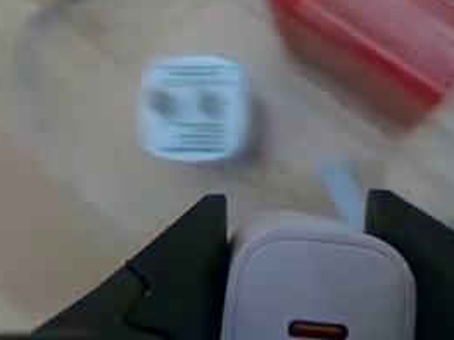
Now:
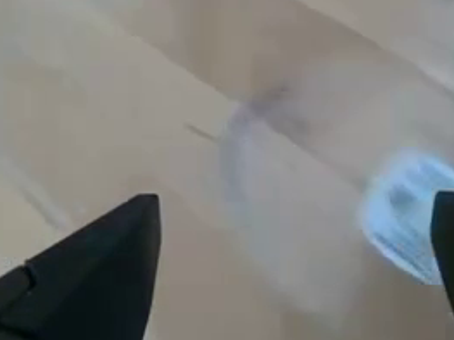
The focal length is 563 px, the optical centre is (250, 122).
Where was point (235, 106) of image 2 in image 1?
[33, 8]
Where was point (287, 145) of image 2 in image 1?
[85, 49]
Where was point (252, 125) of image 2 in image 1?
[51, 25]
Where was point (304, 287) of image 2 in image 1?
[98, 190]
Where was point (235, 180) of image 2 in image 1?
[30, 84]
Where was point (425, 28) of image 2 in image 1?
out of view
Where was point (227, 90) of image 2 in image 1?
out of view
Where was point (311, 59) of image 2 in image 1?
out of view
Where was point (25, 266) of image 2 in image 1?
on the gripper
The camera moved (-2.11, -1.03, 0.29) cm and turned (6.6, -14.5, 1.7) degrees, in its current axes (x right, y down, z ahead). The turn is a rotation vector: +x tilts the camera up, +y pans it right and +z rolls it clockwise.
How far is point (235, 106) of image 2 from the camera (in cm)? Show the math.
Same point in image 1: (33, 8)
Lens distortion: small
Corrected for the turn = (33, 8) rotated by (-6.6, 14.5, -1.7) degrees = (185, 83)
Shift in x = 185 - 235 = -50 px
Pixels from centre = 185 - 250 = -65 px
Depth = (focal length * move right - pixels from centre * move ahead) / shift = (563 * (-2.11) - (-65) * 0.29) / (-50) = (-1187.93 - (-18.85)) / (-50) = -1169.08 / (-50) = 23.4 cm
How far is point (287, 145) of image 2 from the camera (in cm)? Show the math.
Same point in image 1: (85, 49)
Lens distortion: small
Corrected for the turn = (85, 49) rotated by (-6.6, 14.5, -1.7) degrees = (232, 119)
Shift in x = 232 - 287 = -55 px
Pixels from centre = 232 - 250 = -18 px
Depth = (focal length * move right - pixels from centre * move ahead) / shift = (563 * (-2.11) - (-18) * 0.29) / (-55) = (-1187.93 - (-5.22)) / (-55) = -1182.71 / (-55) = 21.5 cm
